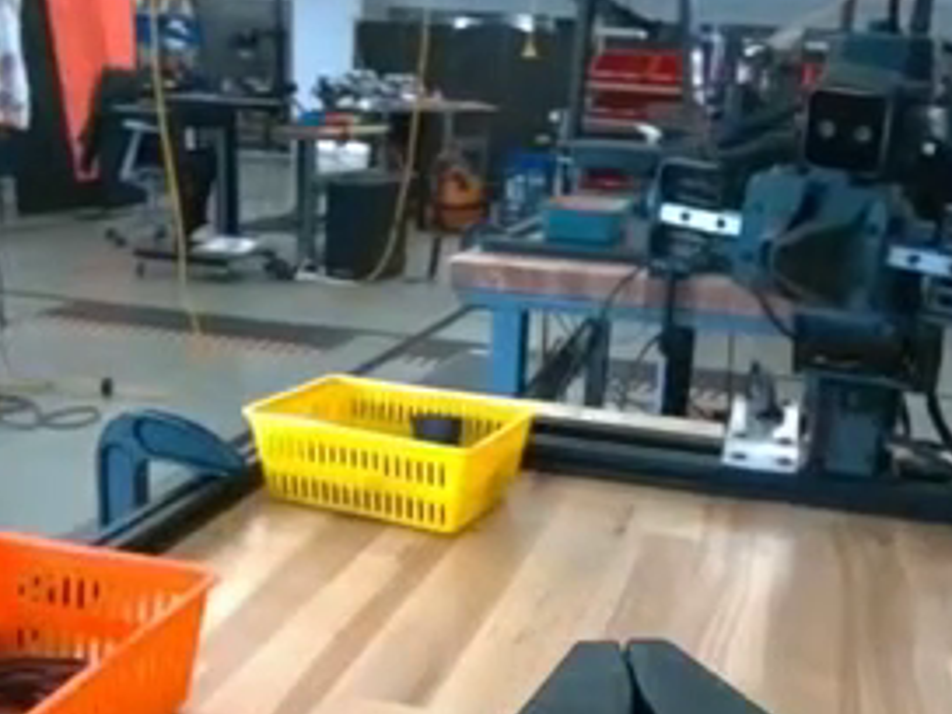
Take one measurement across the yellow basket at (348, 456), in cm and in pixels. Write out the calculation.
Real size ~ 16.0 cm
Edges: (254, 435), (517, 471)
Size in pixels = sqrt((517 - 254)**2 + (471 - 435)**2) = 265 px
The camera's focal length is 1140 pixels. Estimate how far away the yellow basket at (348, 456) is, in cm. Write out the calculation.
Distance from the camera = focal length * real size / size in pixels = 1140 * 16.0 / 265 = 68.8 cm
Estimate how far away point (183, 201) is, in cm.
554.3
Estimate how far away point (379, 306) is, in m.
5.379
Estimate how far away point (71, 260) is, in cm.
574.2
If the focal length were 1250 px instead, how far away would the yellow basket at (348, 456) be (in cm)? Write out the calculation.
Distance from the camera = focal length * real size / size in pixels = 1250 * 16.0 / 265 = 75.5 cm
